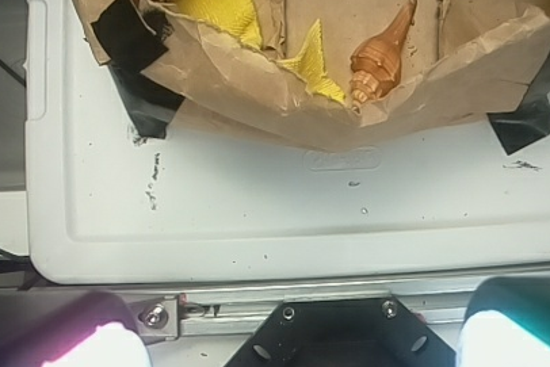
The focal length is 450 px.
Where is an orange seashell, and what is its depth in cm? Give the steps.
Location: (379, 53)
Opposite edges: (359, 46), (402, 55)
Span in the image = √((402 − 359)² + (55 − 46)²) = 44 px
True span ≈ 2.6 cm
Distance from the camera = focal length × true span / span in the image = 450 × 2.6 / 44 = 26.6 cm
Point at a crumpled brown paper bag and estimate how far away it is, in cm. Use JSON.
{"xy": [320, 109], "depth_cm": 15.6}
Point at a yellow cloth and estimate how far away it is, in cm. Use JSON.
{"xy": [224, 6], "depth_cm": 27.4}
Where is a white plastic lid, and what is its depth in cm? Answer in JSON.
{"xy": [333, 218], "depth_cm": 28.2}
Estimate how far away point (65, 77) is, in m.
0.294
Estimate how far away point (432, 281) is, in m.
0.277
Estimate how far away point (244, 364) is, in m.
0.258
